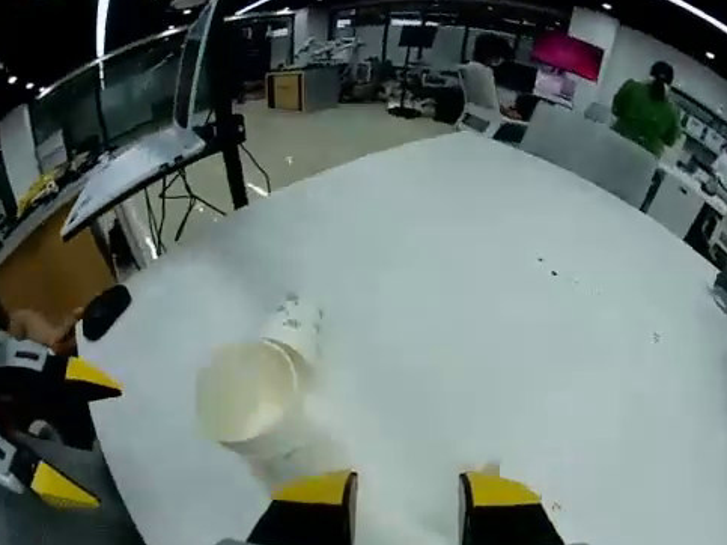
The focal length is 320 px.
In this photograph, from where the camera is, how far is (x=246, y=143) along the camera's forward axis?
124.96 inches

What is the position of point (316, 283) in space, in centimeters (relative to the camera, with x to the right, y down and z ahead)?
(-5.9, 1.4, 40.0)

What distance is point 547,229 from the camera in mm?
516

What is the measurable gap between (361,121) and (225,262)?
368.1cm

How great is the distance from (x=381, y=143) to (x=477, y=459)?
3.025 metres

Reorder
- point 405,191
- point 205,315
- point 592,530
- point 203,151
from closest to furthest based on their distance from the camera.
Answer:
point 592,530 < point 205,315 < point 203,151 < point 405,191

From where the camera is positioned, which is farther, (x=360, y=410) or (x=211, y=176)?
(x=211, y=176)

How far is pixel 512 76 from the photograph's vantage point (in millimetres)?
3031

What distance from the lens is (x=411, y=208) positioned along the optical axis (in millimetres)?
546

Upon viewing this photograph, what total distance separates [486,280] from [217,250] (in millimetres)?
406

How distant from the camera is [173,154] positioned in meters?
0.408

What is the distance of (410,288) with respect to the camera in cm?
39.1

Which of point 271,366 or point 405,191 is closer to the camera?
point 271,366

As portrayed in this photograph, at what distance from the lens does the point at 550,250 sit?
1.523ft

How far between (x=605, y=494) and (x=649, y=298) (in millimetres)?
381

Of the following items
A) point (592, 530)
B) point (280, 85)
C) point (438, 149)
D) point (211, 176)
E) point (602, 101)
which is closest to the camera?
point (592, 530)

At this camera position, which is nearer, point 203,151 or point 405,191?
point 203,151

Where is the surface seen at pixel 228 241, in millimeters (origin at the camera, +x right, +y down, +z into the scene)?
(-222, -56, 485)

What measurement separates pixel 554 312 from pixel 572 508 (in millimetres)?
252

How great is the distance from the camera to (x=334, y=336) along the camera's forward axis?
33.6 cm

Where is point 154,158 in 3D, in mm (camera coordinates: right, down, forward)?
(-353, -203, 424)

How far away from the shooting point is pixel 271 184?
7.410ft

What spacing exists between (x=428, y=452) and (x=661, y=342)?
40.5 centimetres
